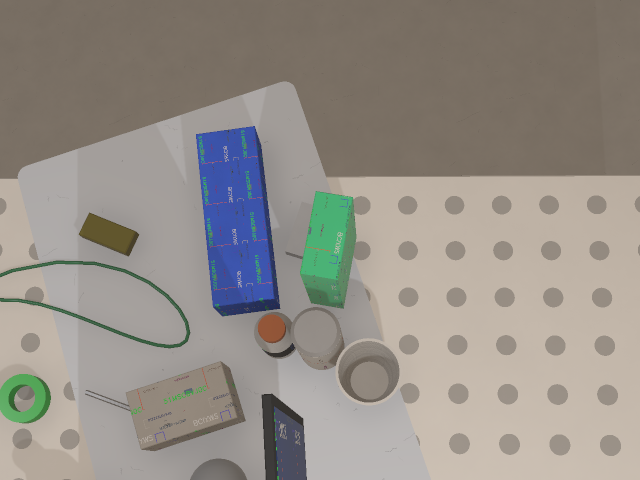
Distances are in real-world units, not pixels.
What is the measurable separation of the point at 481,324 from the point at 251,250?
0.932 ft

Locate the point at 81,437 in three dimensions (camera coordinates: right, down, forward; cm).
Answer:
(-27.9, 23.1, 113.4)

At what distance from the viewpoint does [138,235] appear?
118.5 cm

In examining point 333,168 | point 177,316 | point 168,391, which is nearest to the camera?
point 168,391

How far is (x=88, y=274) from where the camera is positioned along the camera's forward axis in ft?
3.872

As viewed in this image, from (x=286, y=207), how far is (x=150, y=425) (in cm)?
30.9

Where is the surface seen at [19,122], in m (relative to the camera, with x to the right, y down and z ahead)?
(-0.688, -0.269, 2.215)

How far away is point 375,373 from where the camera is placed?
3.700 feet

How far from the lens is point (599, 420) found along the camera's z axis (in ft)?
3.625

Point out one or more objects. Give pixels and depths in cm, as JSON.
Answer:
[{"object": "bottle", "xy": [274, 335], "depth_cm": 105.5}]

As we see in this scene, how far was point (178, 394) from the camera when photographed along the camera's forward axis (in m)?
1.068

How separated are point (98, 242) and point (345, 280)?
30.8 centimetres

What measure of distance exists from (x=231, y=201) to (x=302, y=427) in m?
0.281

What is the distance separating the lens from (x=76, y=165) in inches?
47.83

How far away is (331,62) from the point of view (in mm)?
2206

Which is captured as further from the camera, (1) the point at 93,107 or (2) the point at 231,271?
(1) the point at 93,107

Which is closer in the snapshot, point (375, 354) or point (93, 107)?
point (375, 354)

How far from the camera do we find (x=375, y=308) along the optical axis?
3.774ft
